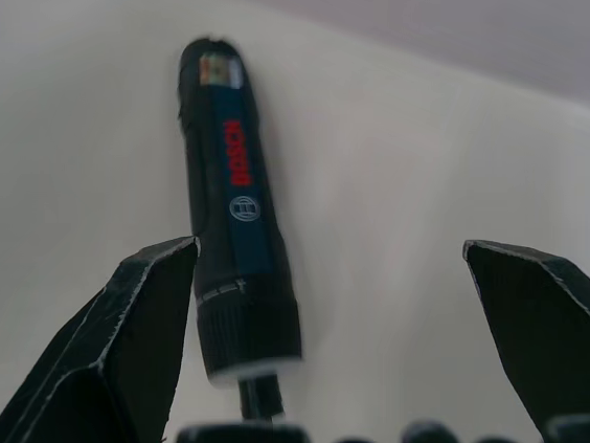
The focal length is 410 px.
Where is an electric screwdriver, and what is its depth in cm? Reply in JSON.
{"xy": [245, 297], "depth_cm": 13.7}
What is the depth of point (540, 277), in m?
0.073
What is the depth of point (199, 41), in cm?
20.1
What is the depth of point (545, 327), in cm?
7.2
